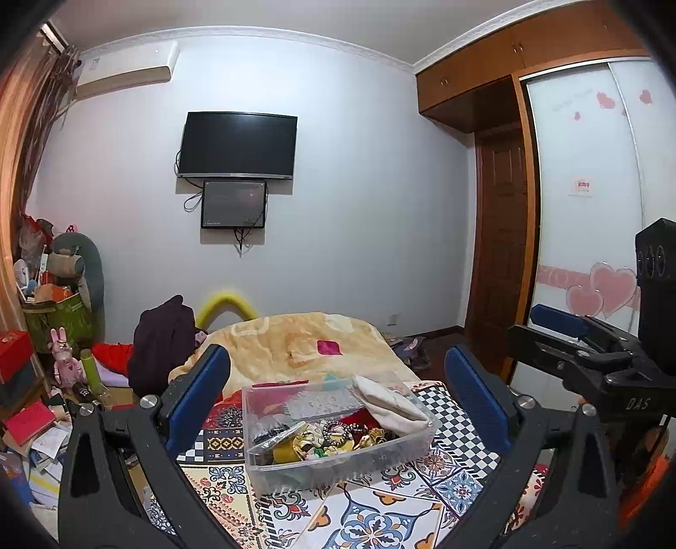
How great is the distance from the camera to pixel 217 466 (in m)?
0.261

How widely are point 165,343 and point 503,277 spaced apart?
2.345m

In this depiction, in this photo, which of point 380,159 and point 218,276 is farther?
point 380,159

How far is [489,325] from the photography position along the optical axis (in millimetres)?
2056

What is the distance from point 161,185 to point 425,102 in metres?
2.116

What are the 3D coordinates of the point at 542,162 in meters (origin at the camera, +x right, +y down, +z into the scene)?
(1.143, -0.616, 1.021)

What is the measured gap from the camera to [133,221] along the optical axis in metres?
1.225

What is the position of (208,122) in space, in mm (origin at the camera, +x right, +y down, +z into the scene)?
(-796, -918, 1250)

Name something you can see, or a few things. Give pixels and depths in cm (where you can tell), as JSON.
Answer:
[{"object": "dark garment", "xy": [162, 342], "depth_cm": 73.1}, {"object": "folded beige blanket", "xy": [304, 342], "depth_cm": 89.4}, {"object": "cream cloth", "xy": [393, 401], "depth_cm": 31.3}, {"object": "patterned bedspread", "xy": [372, 515]}, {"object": "wardrobe", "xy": [587, 190]}, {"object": "clear plastic bin", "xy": [338, 462]}]

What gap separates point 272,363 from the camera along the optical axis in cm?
79.6

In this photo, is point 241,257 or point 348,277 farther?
point 348,277

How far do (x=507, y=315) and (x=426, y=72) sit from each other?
224.5 centimetres

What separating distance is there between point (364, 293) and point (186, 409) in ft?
6.182

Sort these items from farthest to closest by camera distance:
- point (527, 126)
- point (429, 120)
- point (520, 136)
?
point (429, 120) > point (520, 136) > point (527, 126)

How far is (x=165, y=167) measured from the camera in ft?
4.125

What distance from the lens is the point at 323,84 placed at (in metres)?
1.536

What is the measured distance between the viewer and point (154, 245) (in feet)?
4.298

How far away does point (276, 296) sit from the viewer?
1.679m
